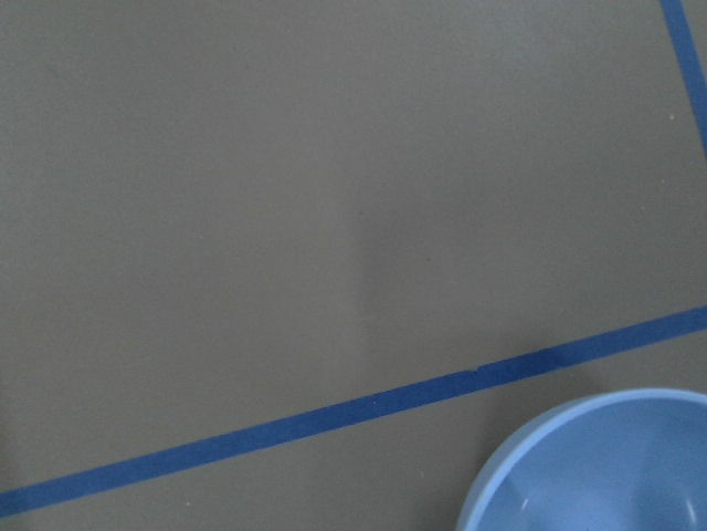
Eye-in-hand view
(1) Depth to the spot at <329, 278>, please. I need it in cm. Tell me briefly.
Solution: Its depth is about 22.1cm.
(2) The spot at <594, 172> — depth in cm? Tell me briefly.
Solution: Close to 22.9cm.
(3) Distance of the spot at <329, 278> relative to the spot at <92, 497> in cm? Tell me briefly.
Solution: Roughly 13.4cm.
